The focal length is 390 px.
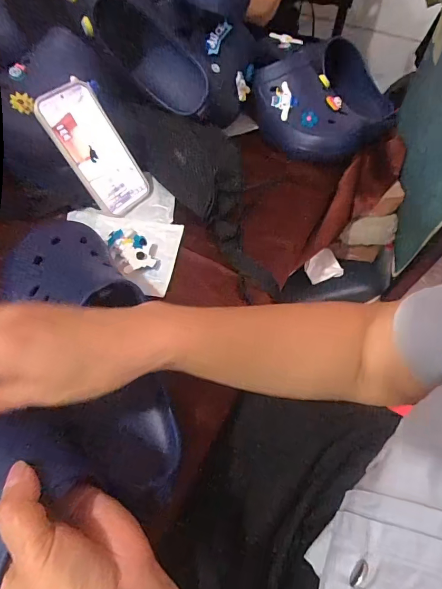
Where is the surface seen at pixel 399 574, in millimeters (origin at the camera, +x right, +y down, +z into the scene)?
(93, 146, 206)

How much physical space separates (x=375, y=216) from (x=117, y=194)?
16.62 inches

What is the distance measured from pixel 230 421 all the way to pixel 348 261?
1.407ft

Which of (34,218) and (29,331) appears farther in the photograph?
(34,218)

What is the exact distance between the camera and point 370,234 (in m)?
0.679

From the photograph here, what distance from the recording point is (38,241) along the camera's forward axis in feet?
1.407

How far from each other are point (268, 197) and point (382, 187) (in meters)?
0.207

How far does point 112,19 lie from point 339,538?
1.971 feet

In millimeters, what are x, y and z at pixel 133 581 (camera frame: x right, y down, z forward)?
(-50, 166, 228)

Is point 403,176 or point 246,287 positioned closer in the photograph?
point 246,287

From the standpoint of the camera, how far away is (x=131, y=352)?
25.1cm

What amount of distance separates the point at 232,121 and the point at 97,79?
0.230 meters

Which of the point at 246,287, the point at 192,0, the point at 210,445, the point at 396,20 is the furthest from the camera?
the point at 396,20

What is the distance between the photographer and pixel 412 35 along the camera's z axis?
4.670 ft

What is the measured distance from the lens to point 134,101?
54.8 centimetres

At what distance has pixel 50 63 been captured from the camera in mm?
529

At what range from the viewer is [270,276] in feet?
1.722

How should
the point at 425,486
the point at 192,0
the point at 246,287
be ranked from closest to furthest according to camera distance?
the point at 425,486 < the point at 246,287 < the point at 192,0

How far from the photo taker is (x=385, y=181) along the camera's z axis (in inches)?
25.45

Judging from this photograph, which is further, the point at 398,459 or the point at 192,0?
the point at 192,0

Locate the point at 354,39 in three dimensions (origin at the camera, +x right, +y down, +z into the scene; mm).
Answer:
(492, -944, 1454)

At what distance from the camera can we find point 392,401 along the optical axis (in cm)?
35.0

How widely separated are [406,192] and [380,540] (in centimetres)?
56.7
